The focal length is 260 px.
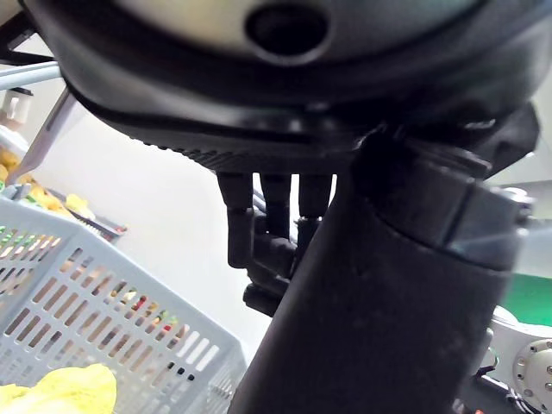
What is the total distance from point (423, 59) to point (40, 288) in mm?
364

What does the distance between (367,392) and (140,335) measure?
1.038ft

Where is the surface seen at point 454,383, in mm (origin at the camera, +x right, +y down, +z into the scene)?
(33, 32, 50)

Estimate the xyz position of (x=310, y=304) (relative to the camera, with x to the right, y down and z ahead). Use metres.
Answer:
(0.005, 0.018, 0.057)

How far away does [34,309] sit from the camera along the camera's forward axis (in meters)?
0.26

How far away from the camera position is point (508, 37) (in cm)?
4.6

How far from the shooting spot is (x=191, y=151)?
0.217ft

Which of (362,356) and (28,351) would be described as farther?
(28,351)

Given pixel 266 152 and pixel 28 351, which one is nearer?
pixel 266 152

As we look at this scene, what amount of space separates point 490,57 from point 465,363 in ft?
0.18

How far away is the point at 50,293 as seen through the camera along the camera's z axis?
26.4 centimetres

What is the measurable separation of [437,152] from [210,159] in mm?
56

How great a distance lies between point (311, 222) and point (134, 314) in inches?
10.22

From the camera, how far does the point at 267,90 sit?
0.04 metres

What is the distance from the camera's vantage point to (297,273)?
2.53 inches

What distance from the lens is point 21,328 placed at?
252mm

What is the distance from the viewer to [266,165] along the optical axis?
7.4 cm

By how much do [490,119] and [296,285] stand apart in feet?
0.17

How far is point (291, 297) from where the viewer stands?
0.202 feet

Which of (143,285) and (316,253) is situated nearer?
(316,253)

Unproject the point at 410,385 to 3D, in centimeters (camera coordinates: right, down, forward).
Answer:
(2.4, 3.3, 5.1)
